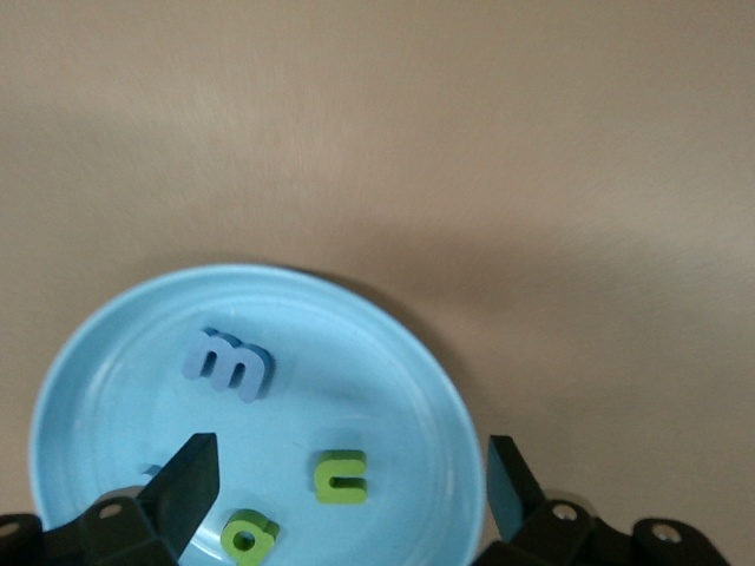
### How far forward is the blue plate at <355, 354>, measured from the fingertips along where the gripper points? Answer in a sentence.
Projected onto the approach axis, the distance from the fingertips to the blue plate at <355, 354> comes to 0.04 metres.

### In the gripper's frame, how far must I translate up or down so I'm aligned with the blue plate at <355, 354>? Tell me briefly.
It's 0.03 metres up.

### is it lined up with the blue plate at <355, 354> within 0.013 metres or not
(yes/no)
No

